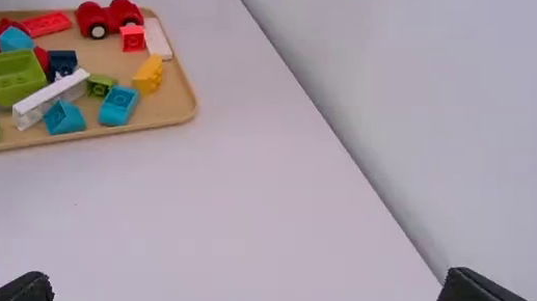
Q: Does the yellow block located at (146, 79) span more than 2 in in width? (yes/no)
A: no
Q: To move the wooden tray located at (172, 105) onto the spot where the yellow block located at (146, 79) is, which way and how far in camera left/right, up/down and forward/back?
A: 1.2 in to the left, 1.3 in up and 0.7 in back
